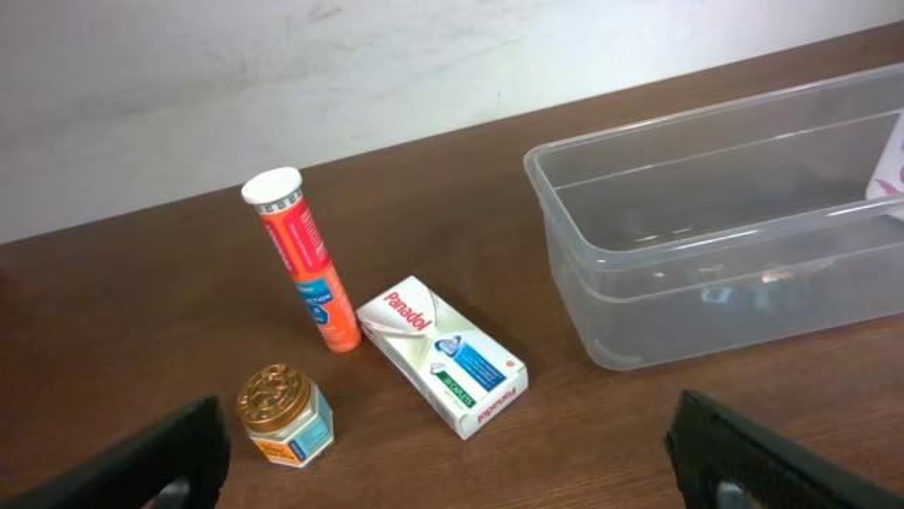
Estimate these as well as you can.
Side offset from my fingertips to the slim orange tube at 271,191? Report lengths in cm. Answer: Roughly 10.1 cm to the left for the slim orange tube at 271,191.
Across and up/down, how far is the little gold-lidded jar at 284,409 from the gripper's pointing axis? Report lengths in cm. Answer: The in-plane displacement from the gripper axis to the little gold-lidded jar at 284,409 amounts to 8.9 cm to the left and 10.8 cm down.
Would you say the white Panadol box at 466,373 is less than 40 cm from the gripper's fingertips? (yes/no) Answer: Yes.
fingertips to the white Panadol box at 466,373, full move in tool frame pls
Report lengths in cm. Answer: In gripper coordinates, the offset from the fingertips to the white Panadol box at 466,373 is 0.8 cm to the right, 10.7 cm down and 13.9 cm forward.
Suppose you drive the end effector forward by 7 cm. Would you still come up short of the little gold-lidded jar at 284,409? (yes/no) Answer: Yes.
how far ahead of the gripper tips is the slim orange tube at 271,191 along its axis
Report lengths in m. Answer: 0.174 m from the fingertips.
